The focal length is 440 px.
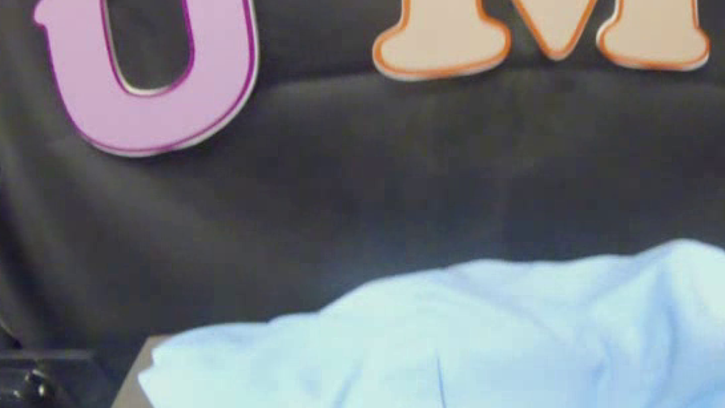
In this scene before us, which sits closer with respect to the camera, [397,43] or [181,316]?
[397,43]

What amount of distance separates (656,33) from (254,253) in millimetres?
462

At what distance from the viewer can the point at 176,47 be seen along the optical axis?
1.120 ft

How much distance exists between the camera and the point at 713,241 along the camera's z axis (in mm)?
425

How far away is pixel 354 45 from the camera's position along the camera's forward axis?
1.130 feet

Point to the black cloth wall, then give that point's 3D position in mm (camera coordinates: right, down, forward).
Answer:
(444, 180), at (75, -26, 398)

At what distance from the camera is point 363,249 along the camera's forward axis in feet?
1.423

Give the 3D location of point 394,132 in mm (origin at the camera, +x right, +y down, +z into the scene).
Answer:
(25, -72, 379)

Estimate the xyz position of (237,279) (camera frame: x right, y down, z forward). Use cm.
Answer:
(-13.7, 8.6, 45.2)

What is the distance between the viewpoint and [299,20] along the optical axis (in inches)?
13.18

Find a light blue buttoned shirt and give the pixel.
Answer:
(484, 395)

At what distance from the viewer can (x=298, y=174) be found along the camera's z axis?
39.8 centimetres

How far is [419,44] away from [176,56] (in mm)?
212

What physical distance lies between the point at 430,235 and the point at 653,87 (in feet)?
0.933

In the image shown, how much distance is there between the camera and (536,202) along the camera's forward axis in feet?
1.335

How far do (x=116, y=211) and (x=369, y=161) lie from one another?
0.275 meters

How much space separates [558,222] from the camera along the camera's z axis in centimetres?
41.7
